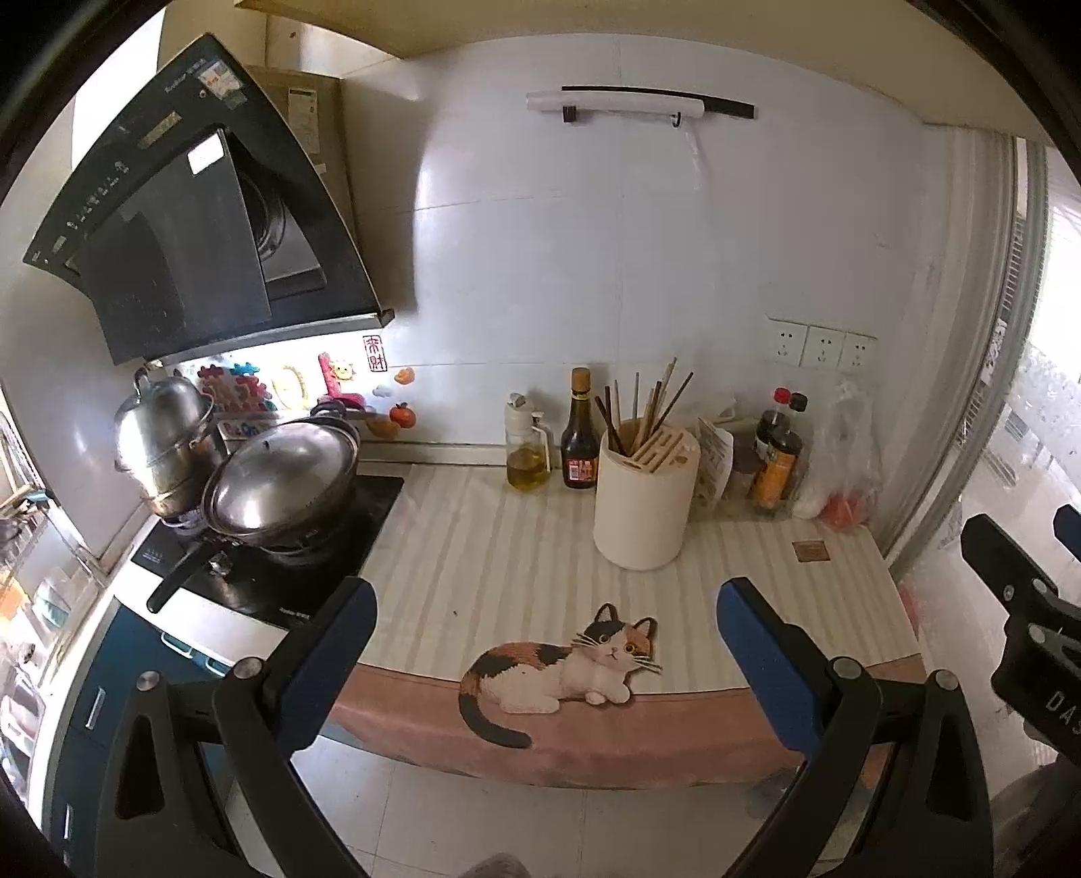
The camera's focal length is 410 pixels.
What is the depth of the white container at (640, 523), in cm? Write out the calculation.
Physical size: about 13.8 cm
Edge pixels: (597, 495), (690, 503)
Size in pixels = sqrt((690 - 597)^2 + (503 - 495)^2) = 93 px
Distance from the camera = focal length * physical size / size in pixels = 410 * 13.8 / 93 = 60.8 cm
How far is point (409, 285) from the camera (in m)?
0.647
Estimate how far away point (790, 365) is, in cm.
65.6
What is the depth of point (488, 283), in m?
0.639
